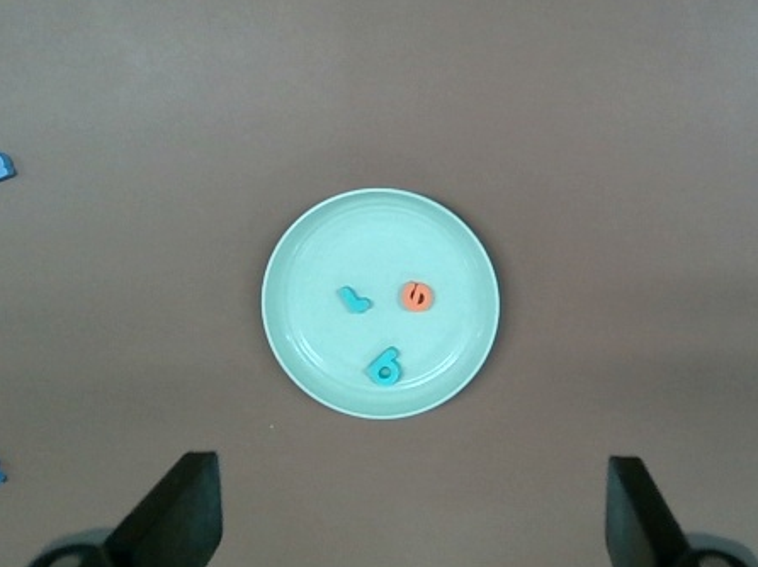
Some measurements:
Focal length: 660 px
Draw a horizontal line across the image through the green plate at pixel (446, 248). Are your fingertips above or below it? below
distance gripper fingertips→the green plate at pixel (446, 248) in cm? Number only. 40
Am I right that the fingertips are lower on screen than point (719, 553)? no
